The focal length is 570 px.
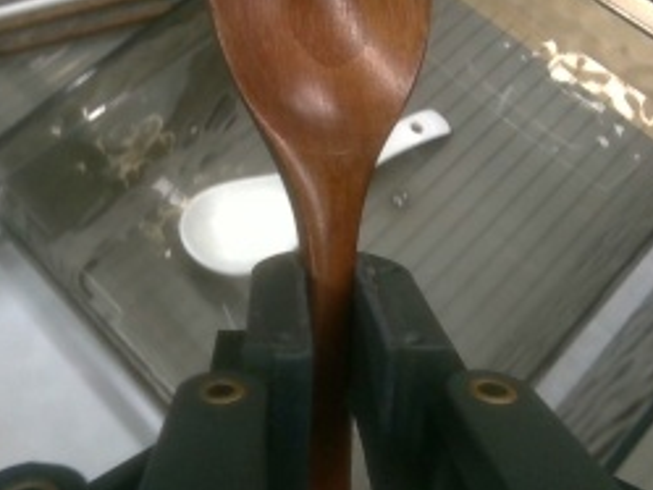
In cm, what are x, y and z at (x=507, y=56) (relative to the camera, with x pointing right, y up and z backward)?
(8.9, 9.4, -29.5)

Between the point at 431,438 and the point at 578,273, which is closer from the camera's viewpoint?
the point at 431,438

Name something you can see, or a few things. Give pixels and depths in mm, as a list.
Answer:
- brown wooden spoon (323, 74): 92 mm

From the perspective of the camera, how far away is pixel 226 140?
0.262 meters

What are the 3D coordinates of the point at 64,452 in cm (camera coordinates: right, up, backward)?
(-10.2, -8.0, -21.0)

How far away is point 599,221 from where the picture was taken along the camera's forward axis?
26.4cm

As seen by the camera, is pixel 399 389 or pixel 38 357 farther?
pixel 38 357

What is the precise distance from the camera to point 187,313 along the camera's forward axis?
9.18 inches

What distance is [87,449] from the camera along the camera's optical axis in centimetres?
21.1

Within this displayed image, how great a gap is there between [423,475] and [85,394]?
0.184 metres

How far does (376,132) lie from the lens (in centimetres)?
9.3

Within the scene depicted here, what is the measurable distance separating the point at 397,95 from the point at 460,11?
237mm

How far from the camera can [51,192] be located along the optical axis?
197 millimetres

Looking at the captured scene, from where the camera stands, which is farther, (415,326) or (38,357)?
(38,357)

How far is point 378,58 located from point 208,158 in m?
0.176

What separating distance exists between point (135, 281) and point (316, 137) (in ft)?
0.548

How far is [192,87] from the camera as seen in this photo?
0.761 ft

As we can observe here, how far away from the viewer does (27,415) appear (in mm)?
214
